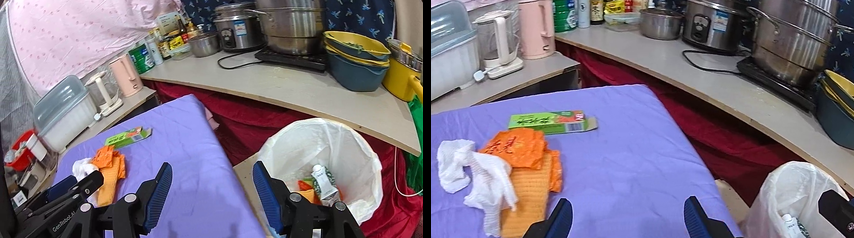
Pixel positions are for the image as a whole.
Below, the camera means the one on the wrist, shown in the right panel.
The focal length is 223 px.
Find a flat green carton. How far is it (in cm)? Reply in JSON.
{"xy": [553, 123], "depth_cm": 39.1}
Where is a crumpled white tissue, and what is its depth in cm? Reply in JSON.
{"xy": [477, 177], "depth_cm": 28.5}
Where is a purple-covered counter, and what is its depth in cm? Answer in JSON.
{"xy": [626, 167], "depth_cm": 36.0}
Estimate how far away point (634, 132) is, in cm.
42.8
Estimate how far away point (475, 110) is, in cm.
45.0
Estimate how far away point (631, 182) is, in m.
0.339
